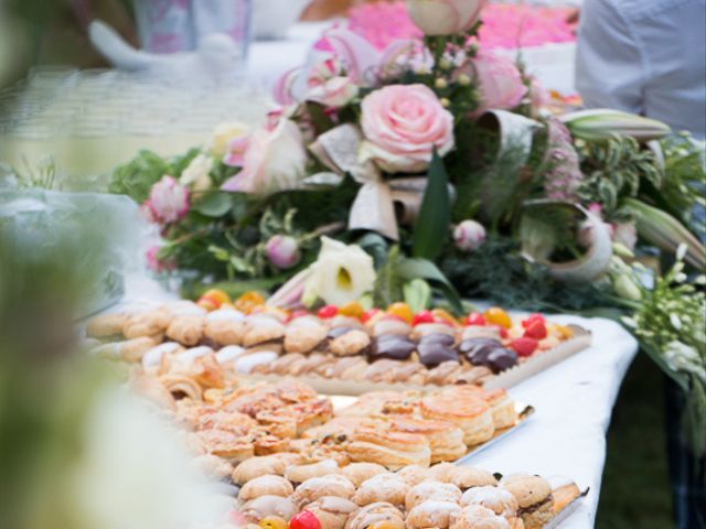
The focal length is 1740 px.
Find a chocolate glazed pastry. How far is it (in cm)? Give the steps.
Location: (488, 354)
Opposite edges: (459, 345), (516, 363)
Span in the image = sqrt((516 - 459)^2 + (363 - 345)^2) = 60 px
Actual span ≈ 5.3 cm
Depth = focal length * actual span / span in the image = 1740 * 5.3 / 60 = 153.7 cm
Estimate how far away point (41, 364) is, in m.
0.702
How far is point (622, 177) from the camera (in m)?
2.015
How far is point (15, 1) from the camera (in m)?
0.692
